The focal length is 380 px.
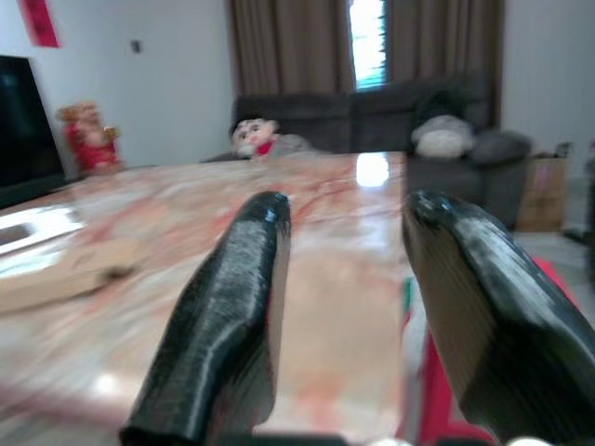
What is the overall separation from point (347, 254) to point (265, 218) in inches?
13.48

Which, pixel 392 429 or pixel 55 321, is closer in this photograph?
pixel 392 429

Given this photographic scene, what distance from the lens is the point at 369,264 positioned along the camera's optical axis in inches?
14.98

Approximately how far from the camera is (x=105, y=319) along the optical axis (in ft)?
1.081

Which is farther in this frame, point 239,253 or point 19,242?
point 19,242

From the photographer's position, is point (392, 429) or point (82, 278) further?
point (82, 278)

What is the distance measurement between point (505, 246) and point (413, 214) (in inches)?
0.99

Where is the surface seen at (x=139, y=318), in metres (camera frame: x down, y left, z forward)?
(0.087, 0.138, 0.325)

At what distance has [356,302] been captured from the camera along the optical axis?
31.8 centimetres

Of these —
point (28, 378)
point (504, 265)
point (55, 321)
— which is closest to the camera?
point (504, 265)

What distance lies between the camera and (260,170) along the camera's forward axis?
0.892m

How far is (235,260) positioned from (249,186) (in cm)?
71.0

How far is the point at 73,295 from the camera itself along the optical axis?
371mm

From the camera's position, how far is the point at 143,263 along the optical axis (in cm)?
43.7

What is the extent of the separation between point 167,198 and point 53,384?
51.0 cm

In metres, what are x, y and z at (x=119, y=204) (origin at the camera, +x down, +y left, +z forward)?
(-0.026, 0.349, 0.731)

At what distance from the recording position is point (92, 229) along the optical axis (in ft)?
1.919

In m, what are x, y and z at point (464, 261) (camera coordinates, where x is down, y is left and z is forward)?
(0.008, -0.029, 0.065)

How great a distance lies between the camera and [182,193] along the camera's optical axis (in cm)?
76.8

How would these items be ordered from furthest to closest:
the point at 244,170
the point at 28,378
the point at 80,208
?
1. the point at 244,170
2. the point at 80,208
3. the point at 28,378

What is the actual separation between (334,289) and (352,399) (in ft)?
0.417

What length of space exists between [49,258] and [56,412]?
0.906 feet

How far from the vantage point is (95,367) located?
269 millimetres
